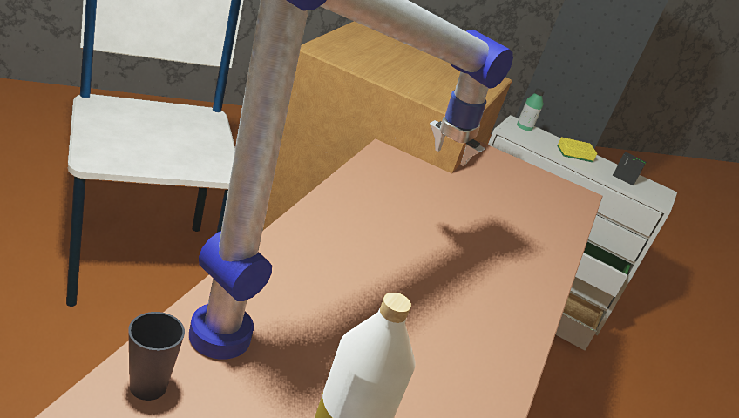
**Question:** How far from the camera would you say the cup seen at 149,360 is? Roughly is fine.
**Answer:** 0.9 m.

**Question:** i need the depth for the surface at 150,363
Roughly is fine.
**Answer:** 0.9 m.

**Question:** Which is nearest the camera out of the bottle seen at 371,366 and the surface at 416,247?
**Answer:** The bottle seen at 371,366.

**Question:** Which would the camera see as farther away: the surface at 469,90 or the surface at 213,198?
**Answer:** The surface at 213,198.

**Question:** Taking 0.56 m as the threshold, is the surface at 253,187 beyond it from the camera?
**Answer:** Yes.

